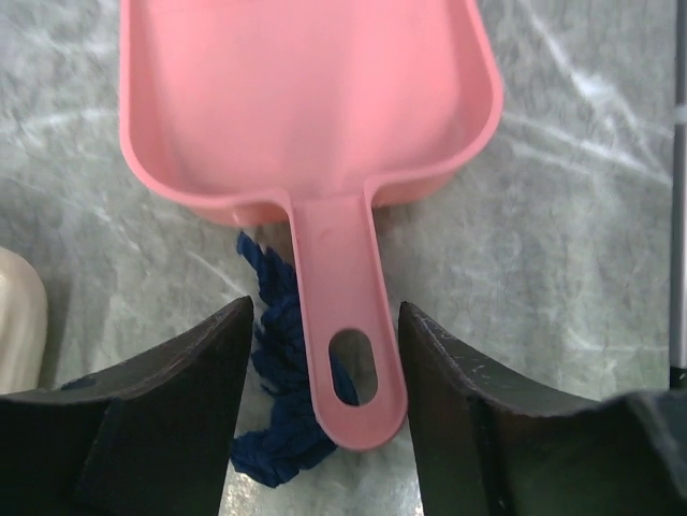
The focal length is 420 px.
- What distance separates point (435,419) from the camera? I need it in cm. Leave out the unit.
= 9.0
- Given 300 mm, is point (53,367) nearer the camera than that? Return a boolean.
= True
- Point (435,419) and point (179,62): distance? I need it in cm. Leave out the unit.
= 17.7
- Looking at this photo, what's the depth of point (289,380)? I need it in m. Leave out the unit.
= 0.146
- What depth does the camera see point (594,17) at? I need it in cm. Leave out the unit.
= 18.9
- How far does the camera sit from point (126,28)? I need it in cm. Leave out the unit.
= 16.6
